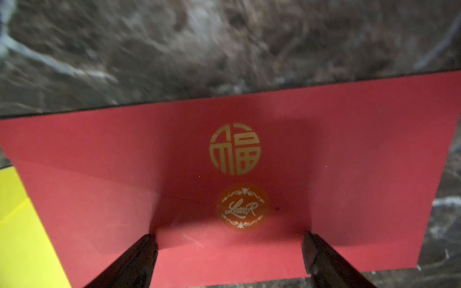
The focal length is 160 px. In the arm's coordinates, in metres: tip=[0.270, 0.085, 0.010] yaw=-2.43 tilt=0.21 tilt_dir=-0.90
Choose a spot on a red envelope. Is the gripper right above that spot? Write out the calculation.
Red envelope: at (336, 152)
Where the gripper would land: (229, 239)
Error right in the image ~ 0.055 m
Error up in the image ~ 0.050 m
Image right, in the arm's axes = (cos(yaw), sin(yaw)) = (cos(-2.43), sin(-2.43)) = (-0.757, -0.653)
Image up, in the arm's axes = (-sin(yaw), cos(yaw)) = (0.653, -0.757)
Move = error right * image right + error up * image up = 0.055 * (-0.757, -0.653) + 0.050 * (0.653, -0.757) = (-0.009, -0.074) m
Goal = tip + move = (0.270, 0.085) + (-0.009, -0.074) = (0.261, 0.011) m
Distance to move = sqrt((-0.009)**2 + (-0.074)**2) = 0.075 m
Lined up (within 0.02 m)? 0.075 >= 0.02, so no
